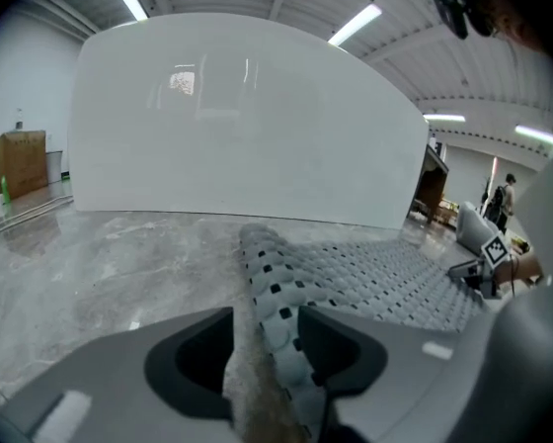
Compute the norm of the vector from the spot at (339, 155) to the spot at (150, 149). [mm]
Approximately 491 mm.

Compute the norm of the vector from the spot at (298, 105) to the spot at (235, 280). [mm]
Approximately 408 mm.

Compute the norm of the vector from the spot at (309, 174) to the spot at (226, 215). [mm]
Approximately 249 mm.

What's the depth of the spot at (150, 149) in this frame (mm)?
Approximately 268 mm.

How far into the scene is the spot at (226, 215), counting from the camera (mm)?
Approximately 375 mm.

